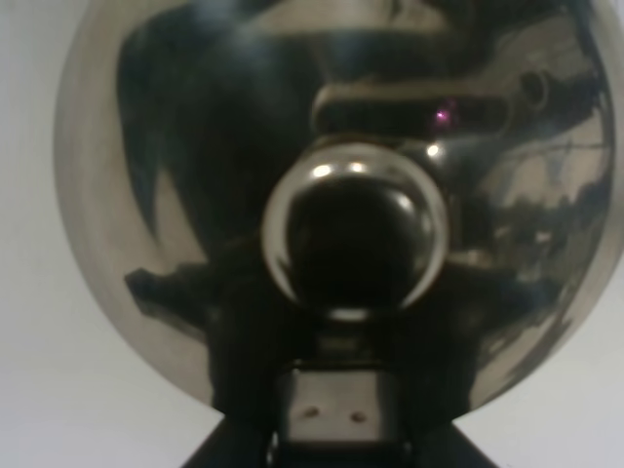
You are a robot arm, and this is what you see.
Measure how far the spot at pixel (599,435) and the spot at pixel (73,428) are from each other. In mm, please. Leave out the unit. 234
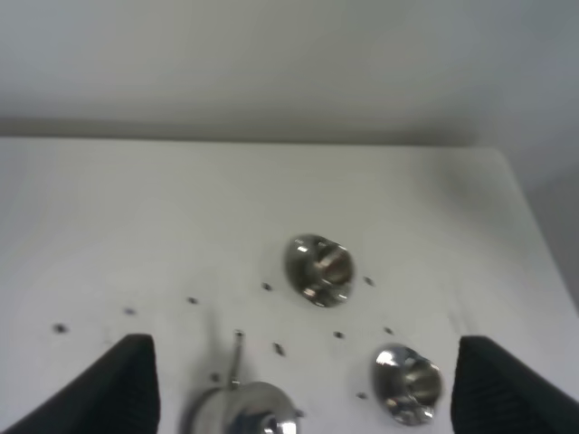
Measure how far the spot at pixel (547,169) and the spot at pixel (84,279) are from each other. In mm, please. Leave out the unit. 979
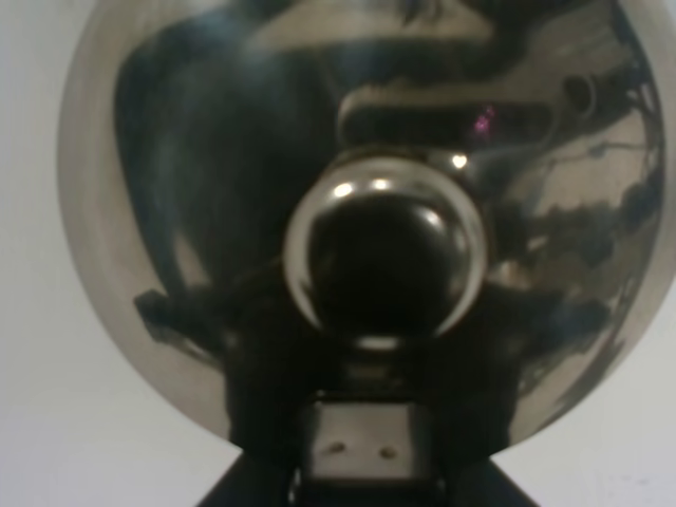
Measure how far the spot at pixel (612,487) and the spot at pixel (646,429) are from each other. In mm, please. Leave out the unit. 50
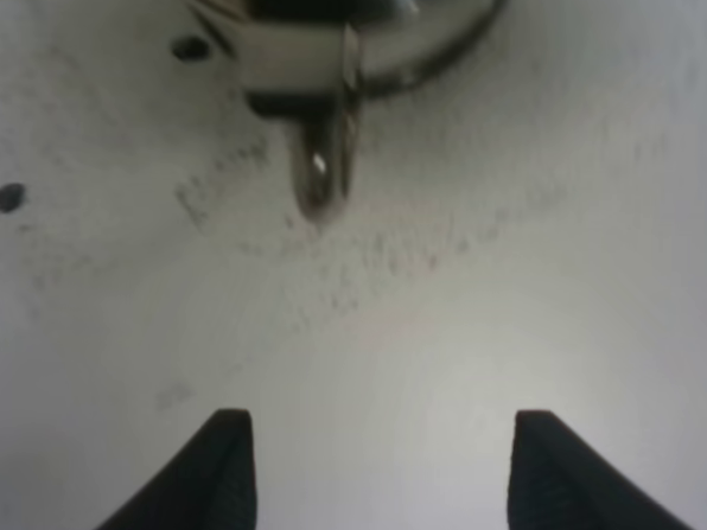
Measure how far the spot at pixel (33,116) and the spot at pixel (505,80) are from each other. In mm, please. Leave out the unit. 138
